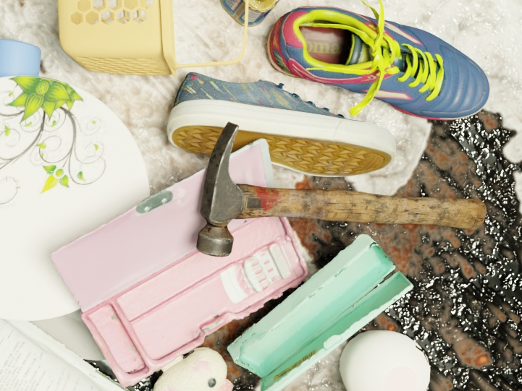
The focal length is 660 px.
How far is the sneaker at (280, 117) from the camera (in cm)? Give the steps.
Edge pixels: (171, 107), (395, 149)
True span across the view ≈ 22.7 cm
Span in the image = √((395 - 171)² + (149 - 107)²) = 228 px
Depth = focal length · true span / span in the image = 660 · 22.7 / 228 = 65.7 cm
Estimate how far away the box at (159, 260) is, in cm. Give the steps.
Edge pixels: (90, 333), (286, 219)
True span across the view ≈ 22.5 cm
Span in the image = √((286 - 90)² + (333 - 219)²) = 227 px
Depth = focal length · true span / span in the image = 660 · 22.5 / 227 = 65.4 cm
